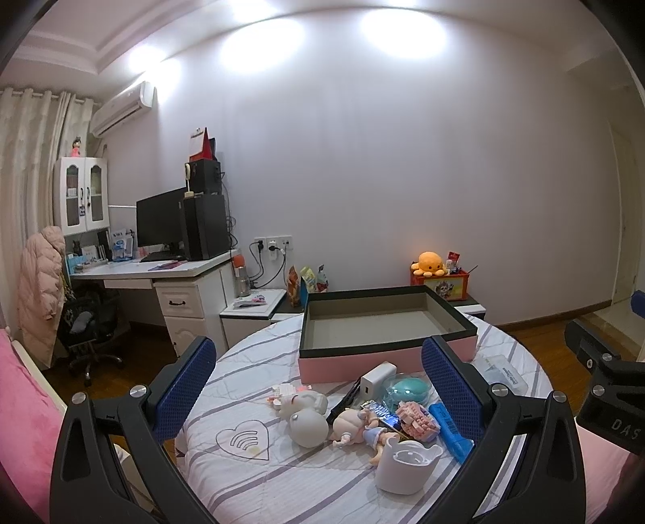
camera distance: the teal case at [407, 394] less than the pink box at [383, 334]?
Yep
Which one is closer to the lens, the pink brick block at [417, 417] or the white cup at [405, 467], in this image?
Looks like the white cup.
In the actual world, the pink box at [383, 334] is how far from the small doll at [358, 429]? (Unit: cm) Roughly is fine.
25cm or so.
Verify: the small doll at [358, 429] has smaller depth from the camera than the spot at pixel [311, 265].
Yep
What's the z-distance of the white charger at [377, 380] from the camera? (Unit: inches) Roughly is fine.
Looks like 11in.
